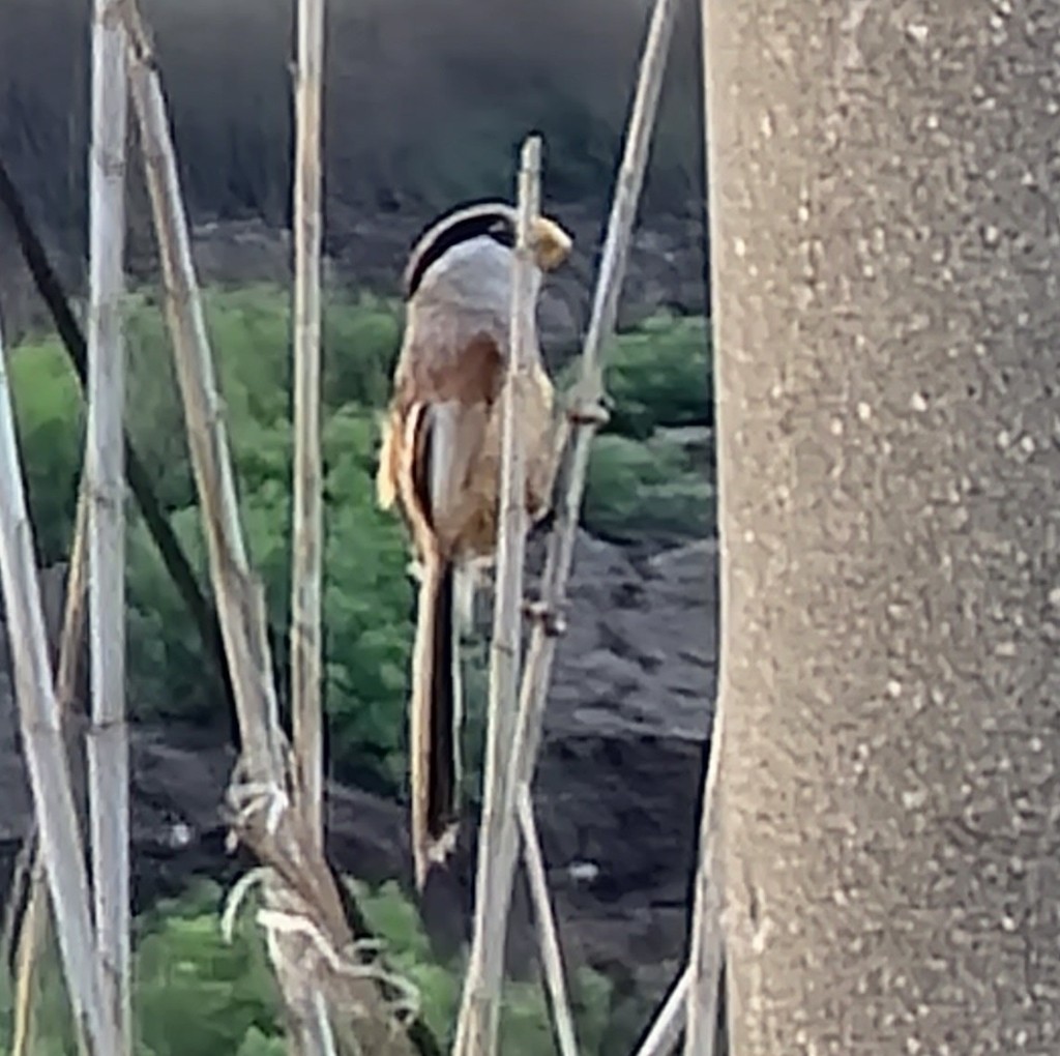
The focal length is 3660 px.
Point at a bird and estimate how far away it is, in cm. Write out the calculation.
Position in the image: (455, 466)
Edge pixels: (418, 889), (482, 206)
Size in pixels = √((482 − 418)² + (889 − 206)²) = 686 px
Actual size ≈ 17.5 cm
Distance = focal length × actual size / size in pixels = 3660 × 17.5 / 686 = 93.4 cm
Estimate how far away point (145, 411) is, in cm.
95.3
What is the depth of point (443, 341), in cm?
93.5
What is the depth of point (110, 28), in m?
0.653
